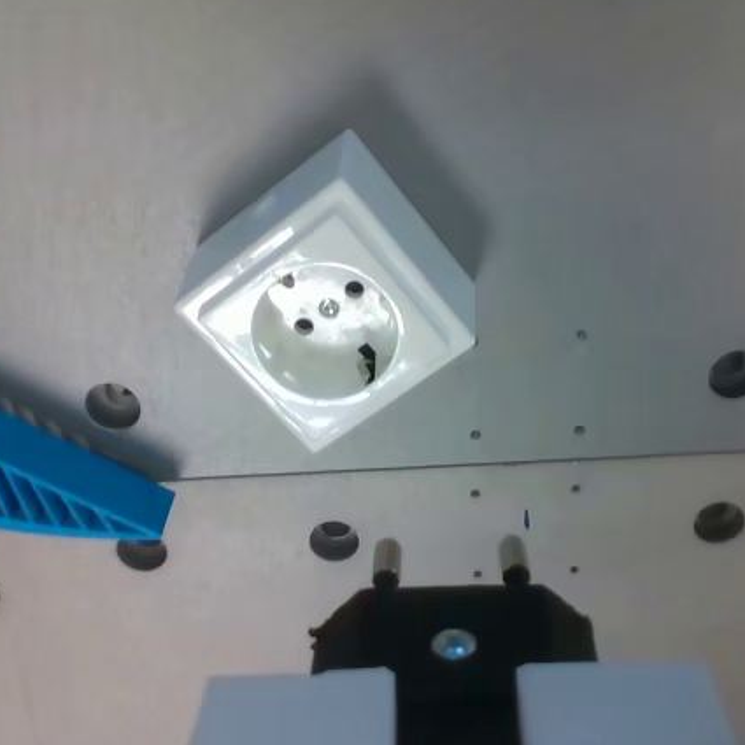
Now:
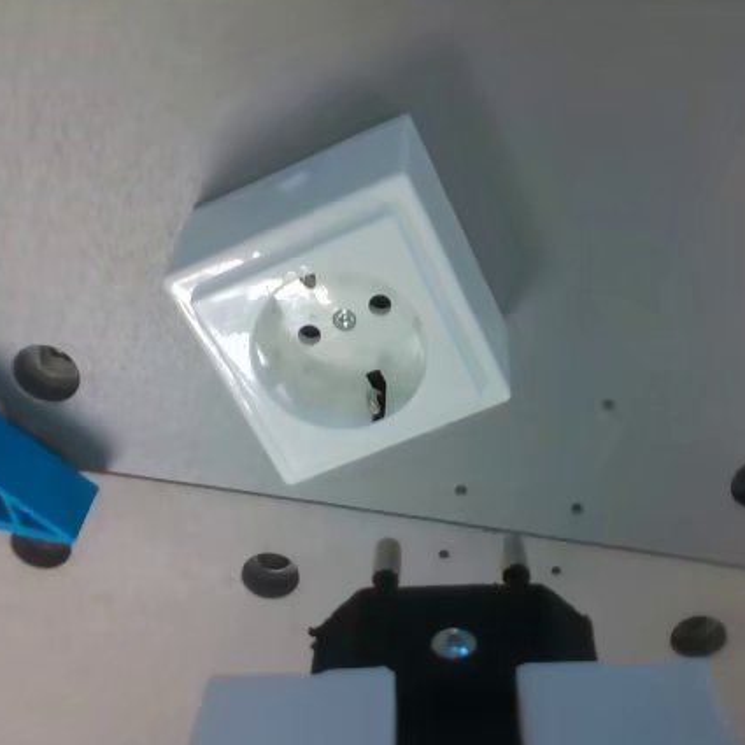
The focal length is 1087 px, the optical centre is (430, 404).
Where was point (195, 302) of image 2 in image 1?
[201, 318]
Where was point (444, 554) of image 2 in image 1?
[475, 494]
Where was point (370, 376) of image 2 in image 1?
[361, 349]
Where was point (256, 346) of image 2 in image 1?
[259, 343]
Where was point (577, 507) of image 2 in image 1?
[579, 428]
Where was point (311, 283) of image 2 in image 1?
[289, 283]
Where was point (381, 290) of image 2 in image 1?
[351, 277]
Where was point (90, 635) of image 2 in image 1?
[199, 620]
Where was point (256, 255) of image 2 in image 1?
[241, 270]
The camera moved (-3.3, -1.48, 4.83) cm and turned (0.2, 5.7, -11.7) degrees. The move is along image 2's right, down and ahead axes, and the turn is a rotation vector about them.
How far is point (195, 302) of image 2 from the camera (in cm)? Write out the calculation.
Same point in image 1: (201, 318)
Lens distortion: small
With the camera's turn undone = (201, 318) rotated by (-0.2, -5.7, 11.7) degrees = (109, 263)
Disparity in x = 109 − 195 = -86 px
Pixels from centre = 109 − 430 = -321 px
Depth = (focal length × move right − pixels from centre × move ahead) / disparity = (1087 × (-3.3) − (-321) × 4.83) / (-86) = (-3587.1 − (-1550.43)) / (-86) = -2036.67 / (-86) = 23.7 cm
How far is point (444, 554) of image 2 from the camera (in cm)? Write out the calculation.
Same point in image 1: (475, 494)
Lens distortion: small
With the camera's turn undone = (475, 494) rotated by (-0.2, -5.7, 11.7) degrees = (348, 494)
Disparity in x = 348 − 444 = -96 px
Pixels from centre = 348 − 430 = -82 px
Depth = (focal length × move right − pixels from centre × move ahead) / disparity = (1087 × (-3.3) − (-82) × 4.83) / (-96) = (-3587.1 − (-396.06)) / (-96) = -3191.04 / (-96) = 33.2 cm
